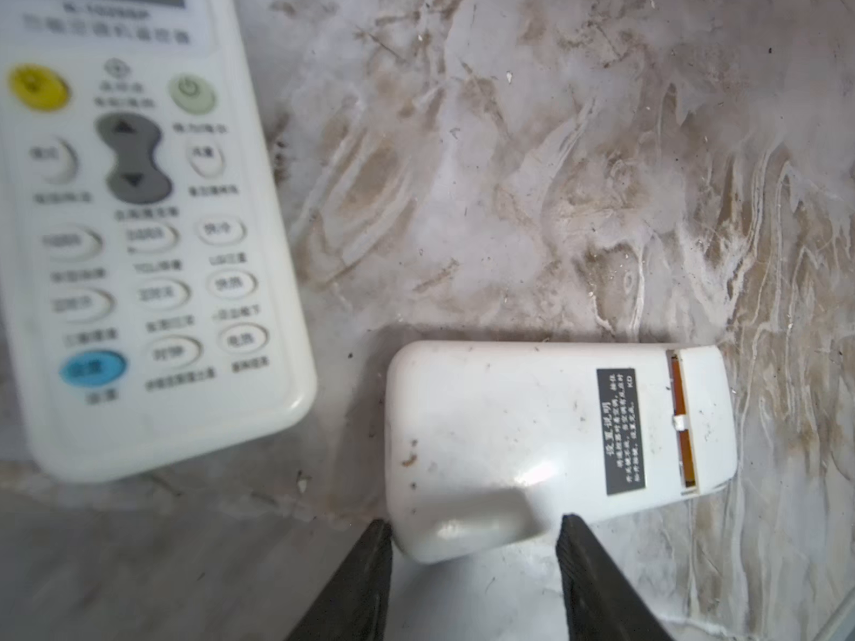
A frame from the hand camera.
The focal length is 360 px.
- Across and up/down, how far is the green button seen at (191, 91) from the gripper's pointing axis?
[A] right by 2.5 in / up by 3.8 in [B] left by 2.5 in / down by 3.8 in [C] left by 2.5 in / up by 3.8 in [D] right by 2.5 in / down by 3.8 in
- C
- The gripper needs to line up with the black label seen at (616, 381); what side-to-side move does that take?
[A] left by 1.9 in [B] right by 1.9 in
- B
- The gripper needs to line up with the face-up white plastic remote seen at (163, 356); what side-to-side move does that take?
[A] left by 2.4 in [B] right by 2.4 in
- A
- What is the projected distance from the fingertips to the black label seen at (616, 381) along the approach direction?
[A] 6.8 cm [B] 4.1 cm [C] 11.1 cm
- B
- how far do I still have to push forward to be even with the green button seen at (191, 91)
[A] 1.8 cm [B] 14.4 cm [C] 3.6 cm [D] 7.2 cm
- C
